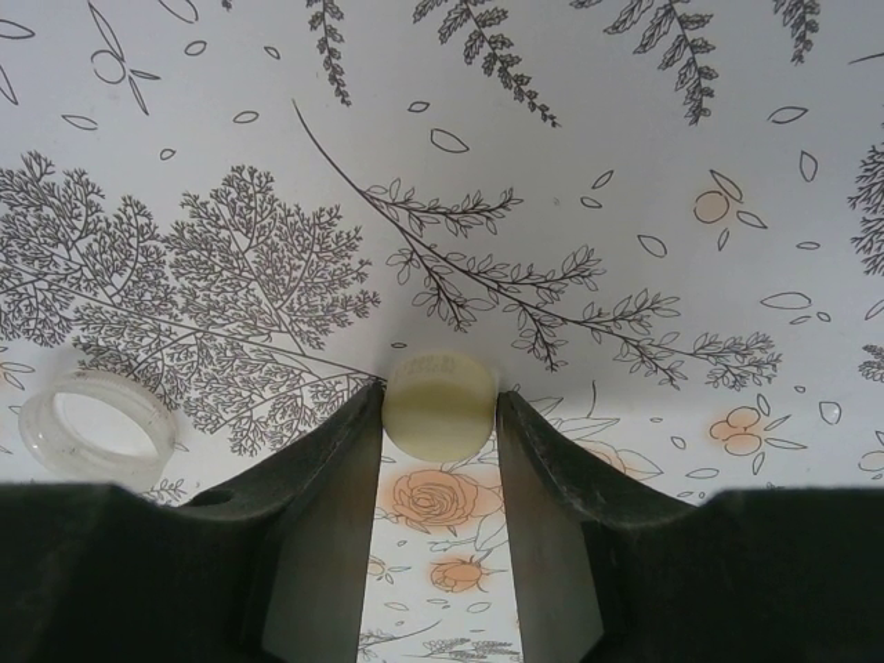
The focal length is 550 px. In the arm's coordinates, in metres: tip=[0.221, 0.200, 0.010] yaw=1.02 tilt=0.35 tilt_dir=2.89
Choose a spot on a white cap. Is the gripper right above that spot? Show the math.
White cap: pixel (439, 394)
Spot straight below the gripper: (438, 399)
Offset right in the image ≈ 0.001 m
Offset up in the image ≈ 0.008 m
Image right, in the arm's axes = (cos(yaw), sin(yaw)) = (cos(1.02), sin(1.02)) = (0.523, 0.852)
Image up, in the arm's axes = (-sin(yaw), cos(yaw)) = (-0.852, 0.523)
Move = offset right × image right + offset up × image up = 0.001 × (0.523, 0.852) + 0.008 × (-0.852, 0.523) = (-0.006, 0.005) m
New position = tip + move = (0.221, 0.200) + (-0.006, 0.005) = (0.215, 0.205) m
Distance to move = √((-0.006)² + 0.005²) = 0.008 m
Lined up (within 0.02 m)? 0.008 < 0.02, so yes
